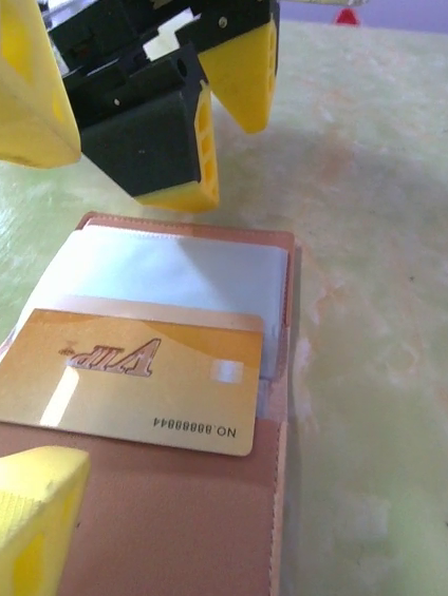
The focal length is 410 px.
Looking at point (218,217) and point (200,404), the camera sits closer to point (200,404).
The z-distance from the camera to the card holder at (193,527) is 10.9 centimetres.
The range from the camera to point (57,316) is 15.1 centimetres.
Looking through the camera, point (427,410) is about 14.2 centimetres away.
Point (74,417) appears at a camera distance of 12.5 centimetres.
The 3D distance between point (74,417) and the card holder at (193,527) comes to 4.8 centimetres.
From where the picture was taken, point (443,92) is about 36.6 centimetres away.
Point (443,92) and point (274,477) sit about 38.8 centimetres from each other.
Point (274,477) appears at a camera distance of 12.0 centimetres.
